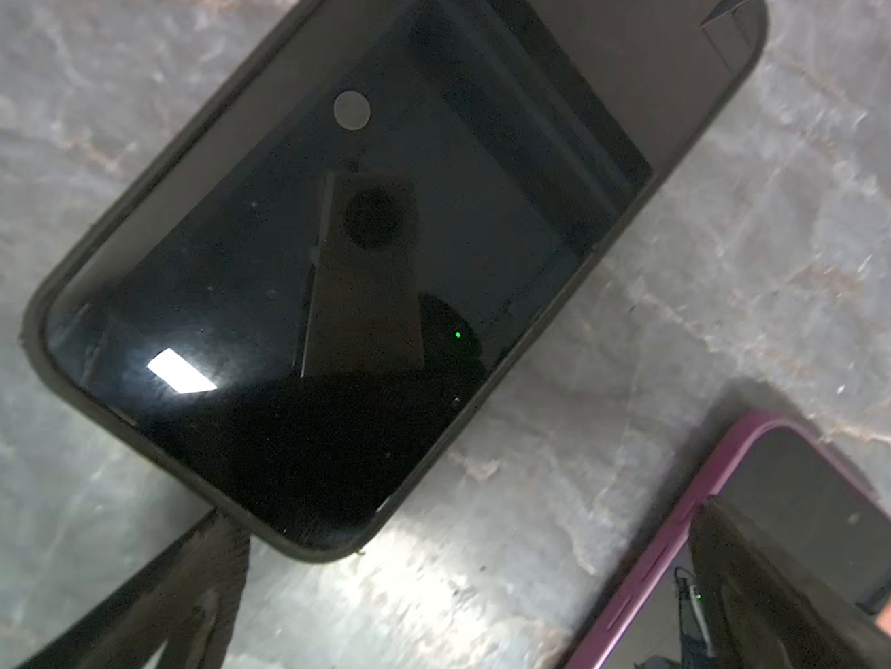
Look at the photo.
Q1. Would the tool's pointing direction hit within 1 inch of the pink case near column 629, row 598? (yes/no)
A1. No.

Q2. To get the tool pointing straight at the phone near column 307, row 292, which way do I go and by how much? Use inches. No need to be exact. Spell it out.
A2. Left by one inch, up by two inches.

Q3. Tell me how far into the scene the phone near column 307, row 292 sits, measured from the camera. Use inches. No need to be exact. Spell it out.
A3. Four inches.

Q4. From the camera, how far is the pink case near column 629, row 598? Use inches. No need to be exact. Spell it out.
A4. Four inches.

